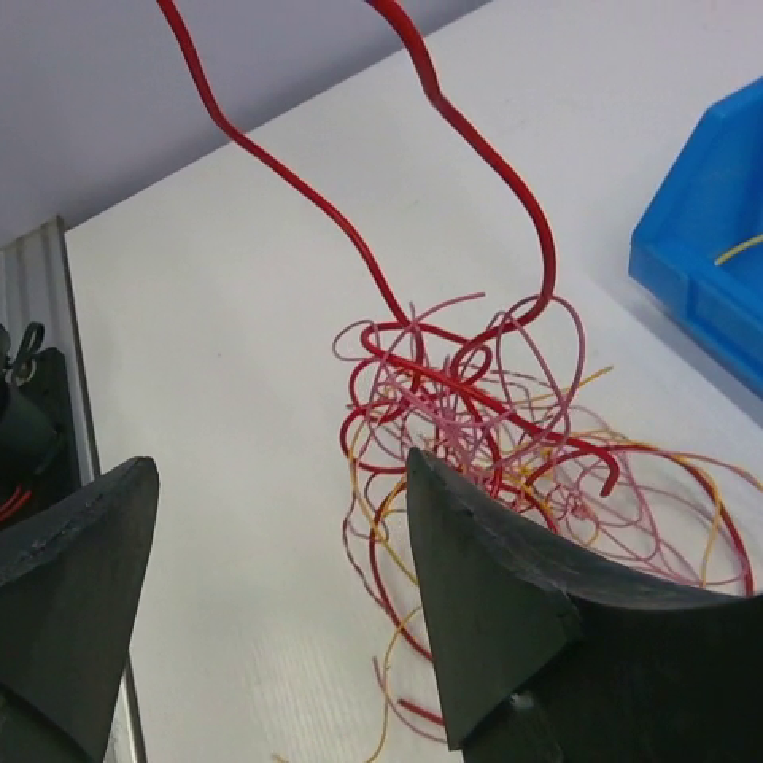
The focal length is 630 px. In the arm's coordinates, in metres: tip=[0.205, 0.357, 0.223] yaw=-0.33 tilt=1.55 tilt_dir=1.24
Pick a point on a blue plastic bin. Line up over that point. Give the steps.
Blue plastic bin: pixel (735, 186)
Where the gripper would land: (429, 675)
Error right in the image ≈ 0.196 m
Error up in the image ≈ 0.195 m
Image right, in the arm's axes = (cos(yaw), sin(yaw)) = (cos(-0.33), sin(-0.33)) = (0.946, -0.324)
Image up, in the arm's axes = (-sin(yaw), cos(yaw)) = (0.324, 0.946)
Move = error right · image right + error up · image up = 0.196 · (0.946, -0.324) + 0.195 · (0.324, 0.946) = (0.249, 0.121) m
Target = tip + move = (0.205, 0.357) + (0.249, 0.121) = (0.454, 0.478) m
Length of the move = √(0.249² + 0.121²) = 0.277 m
Lined up before the move (within 0.02 m)? 0.277 ≥ 0.02, so no
